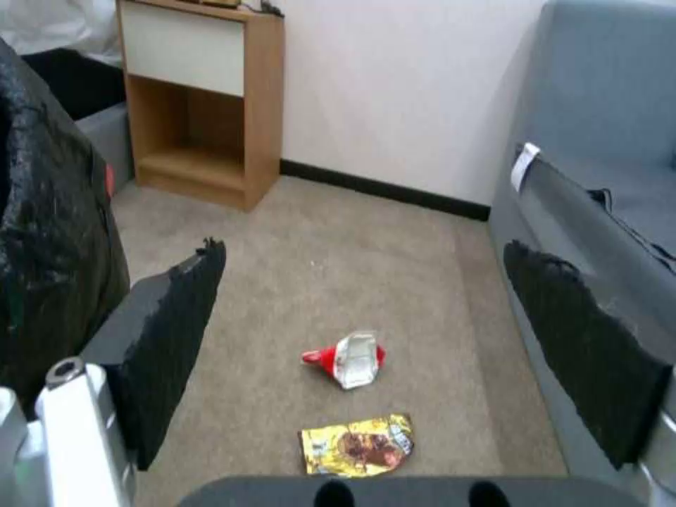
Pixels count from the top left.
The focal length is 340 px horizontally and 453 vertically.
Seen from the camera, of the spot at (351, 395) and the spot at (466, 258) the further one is the spot at (466, 258).
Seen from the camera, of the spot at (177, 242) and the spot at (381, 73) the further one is the spot at (381, 73).
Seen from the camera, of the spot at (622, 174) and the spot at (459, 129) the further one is the spot at (459, 129).
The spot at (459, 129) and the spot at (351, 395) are 87.8 cm apart.
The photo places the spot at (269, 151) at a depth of 121.3 cm.
